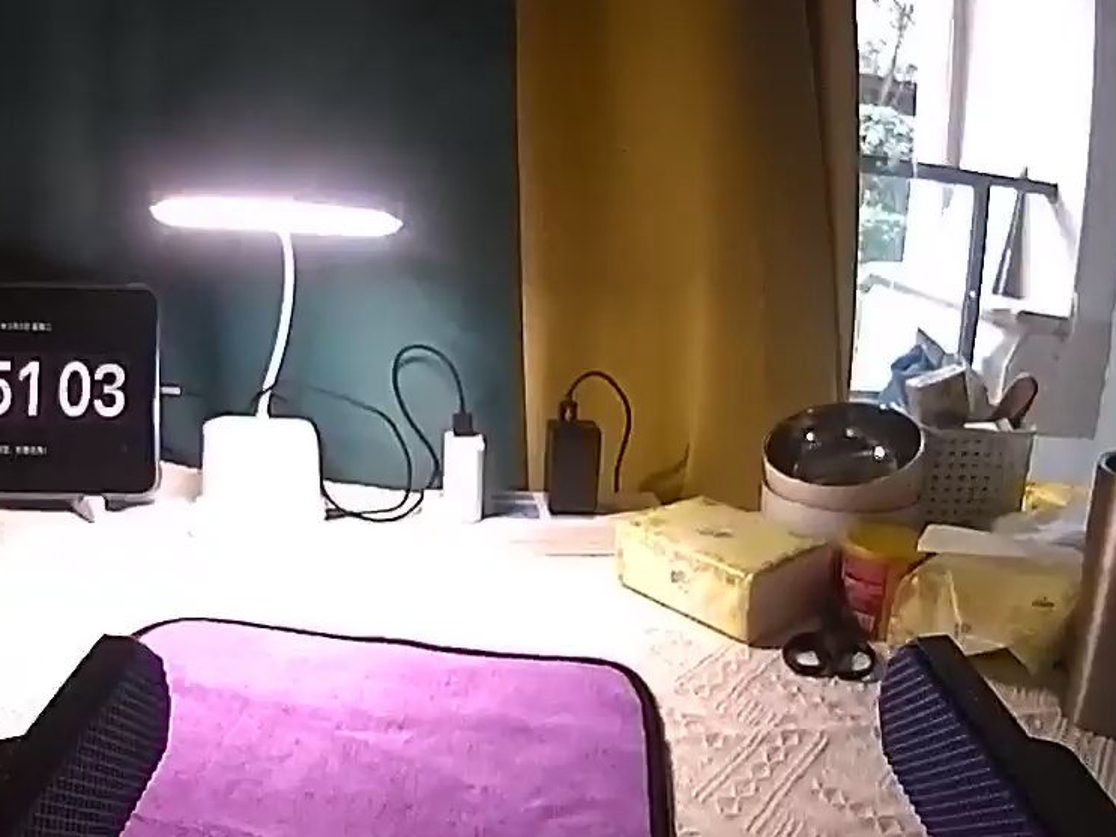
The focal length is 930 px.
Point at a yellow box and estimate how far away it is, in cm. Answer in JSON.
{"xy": [721, 564], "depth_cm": 56.5}
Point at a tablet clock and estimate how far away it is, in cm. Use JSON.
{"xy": [3, 388], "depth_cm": 67.3}
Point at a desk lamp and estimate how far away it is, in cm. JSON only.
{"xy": [262, 462], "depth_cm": 70.2}
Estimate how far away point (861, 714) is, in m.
0.468
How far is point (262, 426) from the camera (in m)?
0.709
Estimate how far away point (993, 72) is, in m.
2.402
